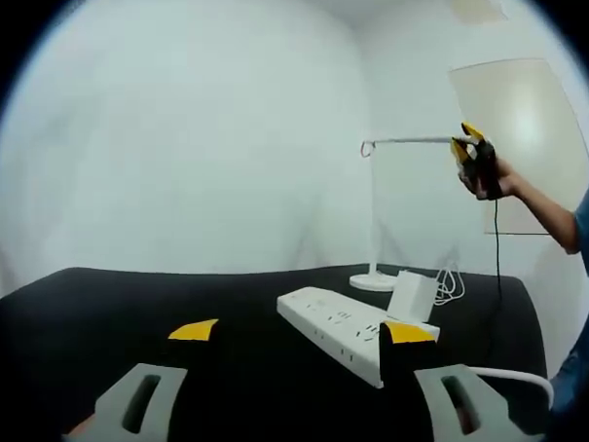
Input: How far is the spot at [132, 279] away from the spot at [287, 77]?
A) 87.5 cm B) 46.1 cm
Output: A
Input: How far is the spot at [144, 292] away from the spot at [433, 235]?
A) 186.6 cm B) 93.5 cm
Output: B
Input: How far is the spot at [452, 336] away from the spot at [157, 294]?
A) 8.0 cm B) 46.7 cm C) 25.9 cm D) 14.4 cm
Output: B
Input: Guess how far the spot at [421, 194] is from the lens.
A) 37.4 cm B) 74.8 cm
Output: B
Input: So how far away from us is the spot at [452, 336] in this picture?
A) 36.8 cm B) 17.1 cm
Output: B
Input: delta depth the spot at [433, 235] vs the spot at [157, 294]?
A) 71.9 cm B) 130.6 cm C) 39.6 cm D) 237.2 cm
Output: C
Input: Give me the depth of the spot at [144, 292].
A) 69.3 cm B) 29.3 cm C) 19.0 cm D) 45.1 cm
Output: B
